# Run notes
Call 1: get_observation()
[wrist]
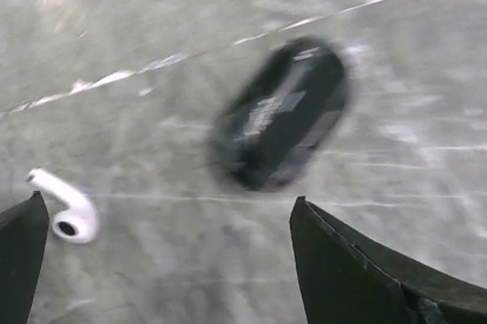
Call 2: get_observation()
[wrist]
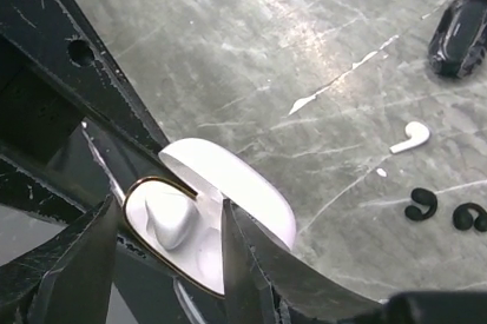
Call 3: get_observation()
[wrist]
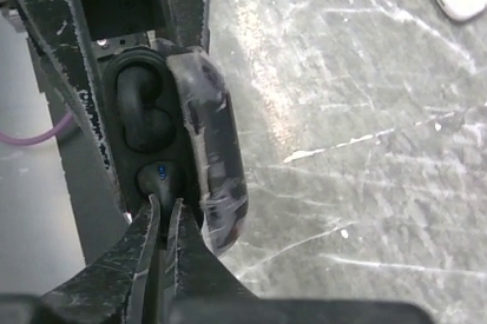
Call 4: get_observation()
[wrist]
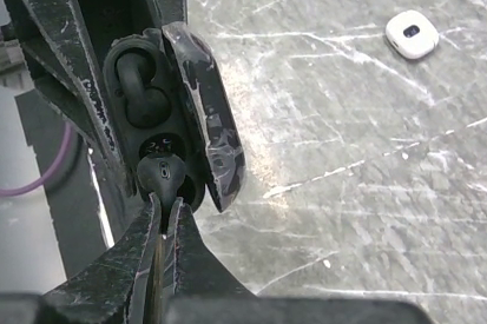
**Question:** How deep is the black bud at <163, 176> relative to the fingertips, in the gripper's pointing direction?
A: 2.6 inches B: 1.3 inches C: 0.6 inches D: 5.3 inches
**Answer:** C

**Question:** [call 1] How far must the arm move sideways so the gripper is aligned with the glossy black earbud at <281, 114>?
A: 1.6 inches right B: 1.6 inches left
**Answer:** A

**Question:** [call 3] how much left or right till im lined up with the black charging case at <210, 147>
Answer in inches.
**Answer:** 0.5 inches right.

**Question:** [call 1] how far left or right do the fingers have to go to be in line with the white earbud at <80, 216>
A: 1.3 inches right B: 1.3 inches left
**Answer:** B

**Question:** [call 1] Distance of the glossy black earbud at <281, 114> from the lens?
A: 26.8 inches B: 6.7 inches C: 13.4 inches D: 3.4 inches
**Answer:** B

